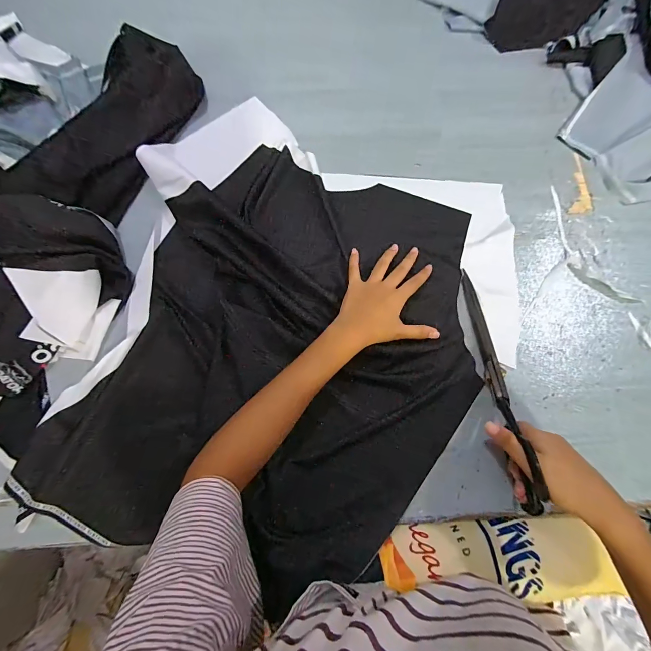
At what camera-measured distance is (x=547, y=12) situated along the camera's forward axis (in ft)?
1.841

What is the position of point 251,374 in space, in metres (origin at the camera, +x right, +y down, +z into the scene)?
(-0.093, 0.063, 0.408)

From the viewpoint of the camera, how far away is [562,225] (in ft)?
1.548

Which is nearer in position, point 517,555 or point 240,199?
point 517,555

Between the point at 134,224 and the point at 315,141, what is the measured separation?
0.292 m

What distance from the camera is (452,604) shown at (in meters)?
0.276

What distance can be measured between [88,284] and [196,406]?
0.207 metres

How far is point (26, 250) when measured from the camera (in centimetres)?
40.0

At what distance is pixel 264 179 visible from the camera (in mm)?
479

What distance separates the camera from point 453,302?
0.436m

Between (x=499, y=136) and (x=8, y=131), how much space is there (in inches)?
28.06

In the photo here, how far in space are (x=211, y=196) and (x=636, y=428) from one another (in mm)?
637

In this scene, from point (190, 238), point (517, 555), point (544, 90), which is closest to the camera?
point (517, 555)

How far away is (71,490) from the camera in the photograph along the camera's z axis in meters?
0.366

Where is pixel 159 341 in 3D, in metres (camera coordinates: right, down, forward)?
(-0.212, 0.022, 0.421)

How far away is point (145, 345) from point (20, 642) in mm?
1002

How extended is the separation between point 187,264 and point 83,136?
0.229 m

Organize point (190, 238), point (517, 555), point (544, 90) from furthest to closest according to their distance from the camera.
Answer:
1. point (544, 90)
2. point (190, 238)
3. point (517, 555)

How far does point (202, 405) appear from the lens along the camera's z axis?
39.5 centimetres

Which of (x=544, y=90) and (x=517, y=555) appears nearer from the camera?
(x=517, y=555)

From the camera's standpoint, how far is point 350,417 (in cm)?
39.2

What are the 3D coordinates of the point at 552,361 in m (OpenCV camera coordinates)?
(0.299, 0.049, 0.418)

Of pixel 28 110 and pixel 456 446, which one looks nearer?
pixel 456 446
